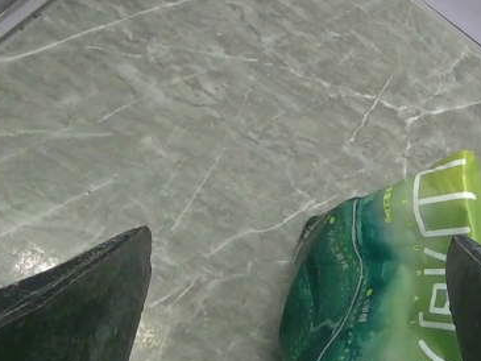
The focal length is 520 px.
### How much does the wrist need to advance for the fingertips to be even with the green bag at (370, 357)?
roughly 26 millimeters

### The green bag at (370, 357) right of the gripper? Return a boolean.
true

